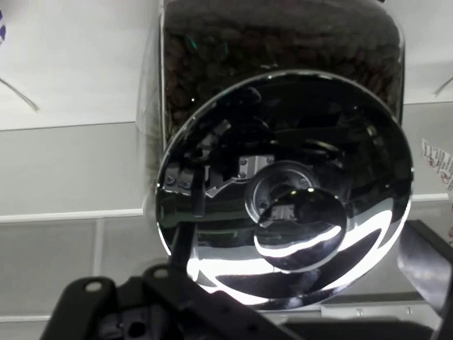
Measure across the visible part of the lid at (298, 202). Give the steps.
Physical size ≈ 11.4 cm
Opposite edges: (207, 102), (363, 273)
Size in pixels = sqrt((363 - 207)^2 + (273 - 102)^2) = 231 px
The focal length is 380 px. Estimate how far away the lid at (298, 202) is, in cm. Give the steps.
Distance = focal length * physical size / size in pixels = 380 * 11.4 / 231 = 18.8 cm
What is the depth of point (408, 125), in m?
0.400
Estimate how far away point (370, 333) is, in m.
0.091
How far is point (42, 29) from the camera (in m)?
0.280
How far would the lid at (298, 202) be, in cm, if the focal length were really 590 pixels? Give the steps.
Distance = focal length * physical size / size in pixels = 590 * 11.4 / 231 = 29.1 cm
